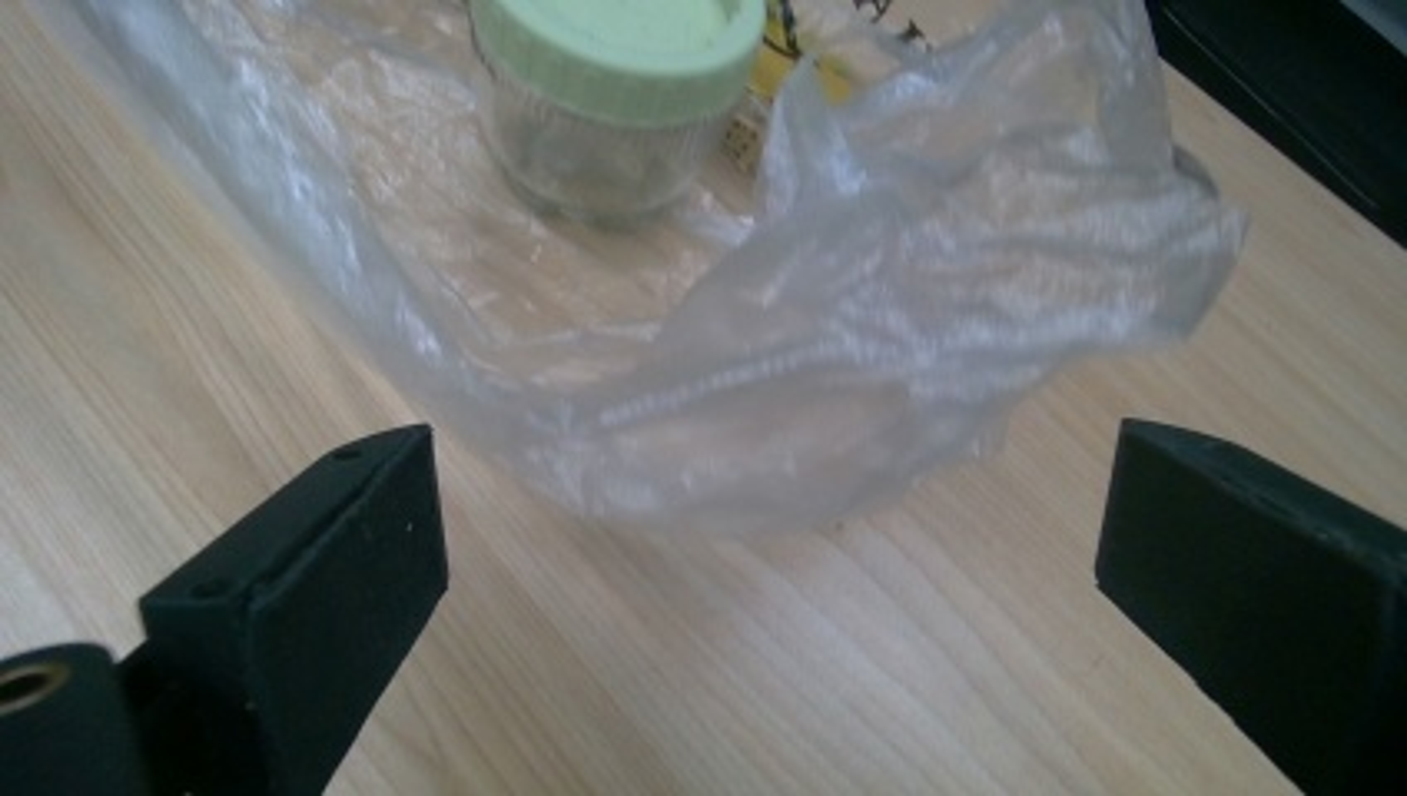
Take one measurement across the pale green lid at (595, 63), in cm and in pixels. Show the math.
Physical span ~ 7.1 cm
Edge pixels: (489, 63), (751, 63)
Span in pixels = 751 - 489 = 262 px
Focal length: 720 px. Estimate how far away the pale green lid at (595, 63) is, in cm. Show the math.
Depth = focal length * physical span / span in pixels = 720 * 7.1 / 262 = 19.5 cm
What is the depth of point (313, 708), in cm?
6.2
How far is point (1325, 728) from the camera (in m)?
0.06
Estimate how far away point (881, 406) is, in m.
0.23
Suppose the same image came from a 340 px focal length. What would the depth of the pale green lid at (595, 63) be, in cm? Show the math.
Depth = focal length * physical span / span in pixels = 340 * 7.1 / 262 = 9.2 cm
